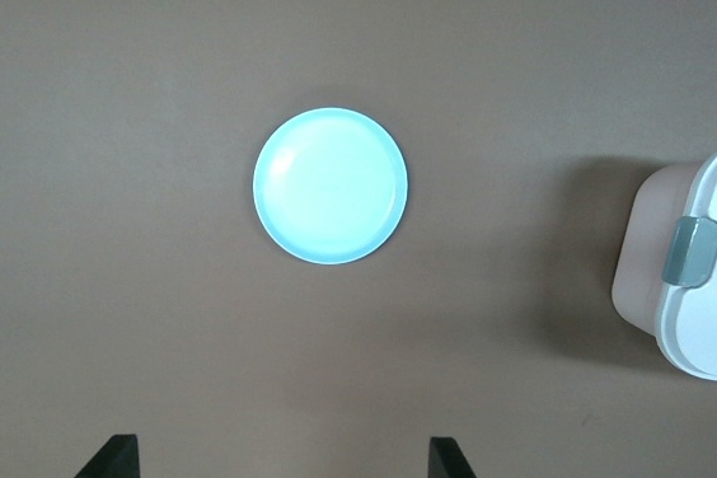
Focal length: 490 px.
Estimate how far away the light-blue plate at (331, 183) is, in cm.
58.5
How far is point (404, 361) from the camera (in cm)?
64.7
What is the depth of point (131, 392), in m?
0.671
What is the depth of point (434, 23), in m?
0.573
